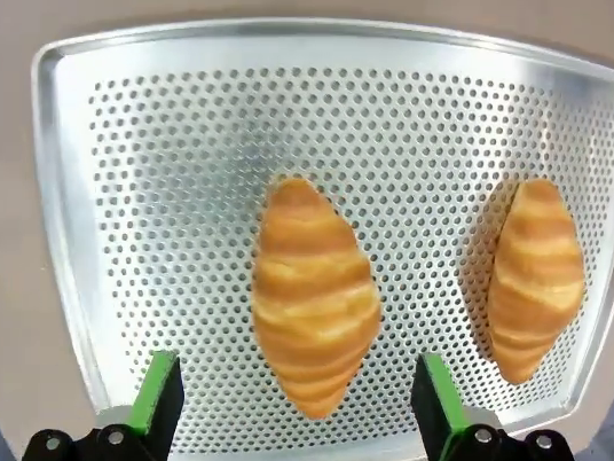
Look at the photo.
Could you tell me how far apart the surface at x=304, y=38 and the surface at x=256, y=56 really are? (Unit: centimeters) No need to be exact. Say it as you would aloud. three centimetres
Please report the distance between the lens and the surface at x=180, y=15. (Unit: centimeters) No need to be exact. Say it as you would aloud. nineteen centimetres
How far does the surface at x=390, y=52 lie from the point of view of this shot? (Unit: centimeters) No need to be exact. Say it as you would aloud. twenty centimetres
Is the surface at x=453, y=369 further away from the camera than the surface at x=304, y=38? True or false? true
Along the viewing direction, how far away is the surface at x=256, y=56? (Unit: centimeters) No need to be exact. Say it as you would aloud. twenty centimetres
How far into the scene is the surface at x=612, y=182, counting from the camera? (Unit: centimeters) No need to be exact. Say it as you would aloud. twenty-five centimetres
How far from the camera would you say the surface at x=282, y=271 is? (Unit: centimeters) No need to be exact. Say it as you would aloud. nineteen centimetres
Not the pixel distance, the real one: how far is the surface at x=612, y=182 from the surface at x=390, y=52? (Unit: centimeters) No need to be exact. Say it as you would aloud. twenty centimetres
